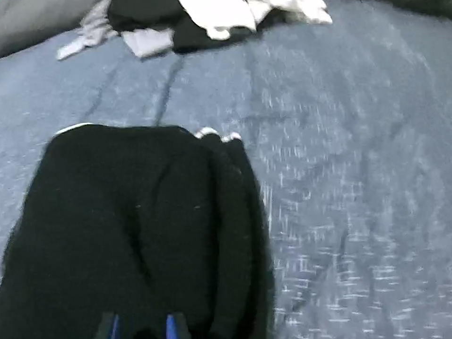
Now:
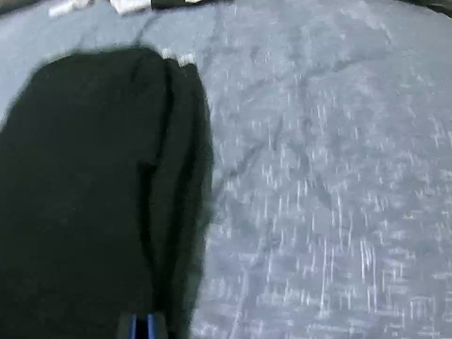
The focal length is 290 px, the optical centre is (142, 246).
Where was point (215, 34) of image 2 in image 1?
[255, 91]
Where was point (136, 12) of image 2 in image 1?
[156, 54]
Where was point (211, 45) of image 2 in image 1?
[254, 111]
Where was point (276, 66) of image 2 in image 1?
[332, 140]
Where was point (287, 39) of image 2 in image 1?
[334, 93]
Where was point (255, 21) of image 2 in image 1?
[294, 68]
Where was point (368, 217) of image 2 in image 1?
out of view
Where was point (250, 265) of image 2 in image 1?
out of view
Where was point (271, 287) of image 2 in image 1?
out of view
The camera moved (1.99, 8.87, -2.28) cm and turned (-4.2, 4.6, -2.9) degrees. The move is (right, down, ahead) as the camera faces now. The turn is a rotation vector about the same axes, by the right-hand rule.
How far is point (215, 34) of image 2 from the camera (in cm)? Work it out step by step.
Same point in image 1: (255, 91)
Lens distortion: too large to triangulate
Depth ~ 30.5 cm
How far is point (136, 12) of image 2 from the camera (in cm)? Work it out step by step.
Same point in image 1: (156, 54)
Lens distortion: too large to triangulate
Depth ~ 40.8 cm
